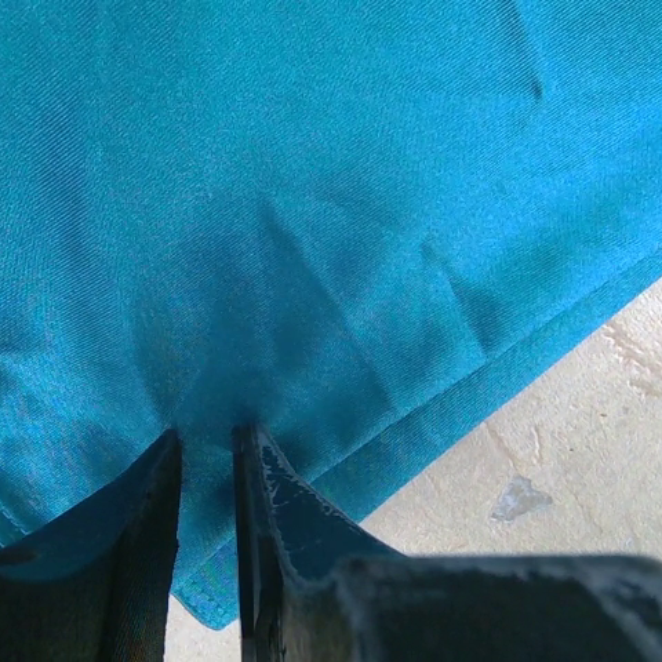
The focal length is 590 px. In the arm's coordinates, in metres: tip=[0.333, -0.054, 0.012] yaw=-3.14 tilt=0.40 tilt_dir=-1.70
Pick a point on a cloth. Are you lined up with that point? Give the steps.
Cloth: pixel (80, 224)
Where the gripper would land: (215, 436)
Error right in the picture ≈ -0.027 m
Error up in the picture ≈ 0.054 m
Picture right, in the arm's axes = (cos(yaw), sin(yaw)) = (cos(-3.14), sin(-3.14)) = (-1.000, -0.002)
Picture up, in the arm's axes = (-sin(yaw), cos(yaw)) = (0.002, -1.000)
Move = error right * picture right + error up * picture up = -0.027 * (-1.000, -0.002) + 0.054 * (0.002, -1.000) = (0.027, -0.054) m
New position = tip + move = (0.333, -0.054) + (0.027, -0.054) = (0.360, -0.108) m
Distance to move = sqrt(0.027^2 + (-0.054)^2) = 0.060 m
Lined up (within 0.02 m)? 0.060 >= 0.02, so no
